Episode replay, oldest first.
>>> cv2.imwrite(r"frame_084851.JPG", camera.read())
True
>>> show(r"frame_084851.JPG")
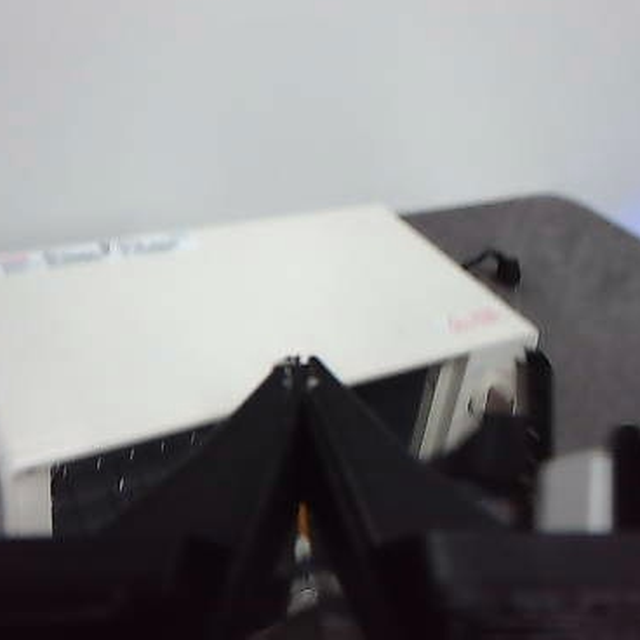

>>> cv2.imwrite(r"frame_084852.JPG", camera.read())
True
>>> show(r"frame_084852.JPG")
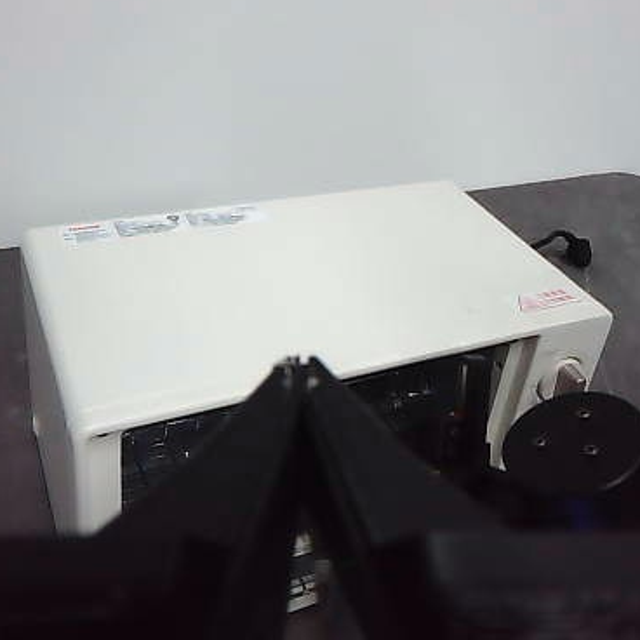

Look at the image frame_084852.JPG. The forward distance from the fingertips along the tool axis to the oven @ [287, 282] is 15 in.
